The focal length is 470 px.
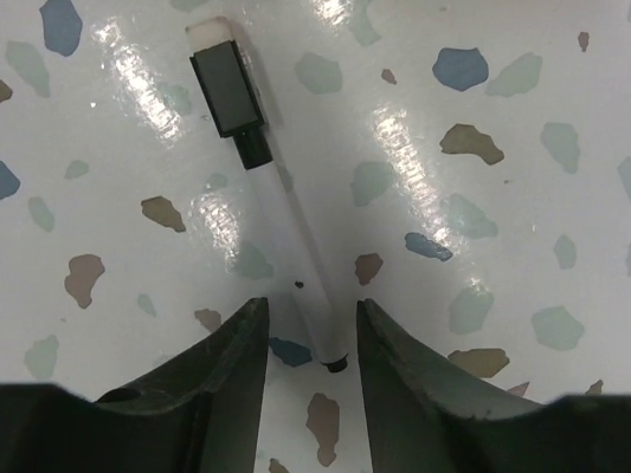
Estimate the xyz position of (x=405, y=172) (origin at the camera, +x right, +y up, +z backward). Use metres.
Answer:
(0.027, 0.020, -0.142)

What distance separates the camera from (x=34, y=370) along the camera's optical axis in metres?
0.161

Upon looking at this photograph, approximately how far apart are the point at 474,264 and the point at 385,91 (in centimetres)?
6.1

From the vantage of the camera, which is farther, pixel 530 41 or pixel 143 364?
pixel 143 364

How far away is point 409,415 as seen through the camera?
0.223 feet

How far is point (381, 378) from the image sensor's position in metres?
0.096

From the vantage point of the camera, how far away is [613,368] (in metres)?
0.159

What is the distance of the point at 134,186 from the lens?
0.473 feet

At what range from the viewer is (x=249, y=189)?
144 mm

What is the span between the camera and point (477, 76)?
135 millimetres

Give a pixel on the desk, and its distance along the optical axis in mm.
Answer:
(519, 258), 149 mm

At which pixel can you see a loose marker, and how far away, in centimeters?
(283,222), 14.6 centimeters

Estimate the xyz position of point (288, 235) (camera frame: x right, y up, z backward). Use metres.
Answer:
(-0.009, 0.000, -0.147)

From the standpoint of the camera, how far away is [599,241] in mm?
147

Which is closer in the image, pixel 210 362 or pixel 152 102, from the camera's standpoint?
pixel 210 362

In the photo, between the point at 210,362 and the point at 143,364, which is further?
the point at 143,364

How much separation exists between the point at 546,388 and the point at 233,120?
13.8 cm

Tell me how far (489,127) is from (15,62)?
14.0 centimetres

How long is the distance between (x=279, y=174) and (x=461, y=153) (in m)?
0.055
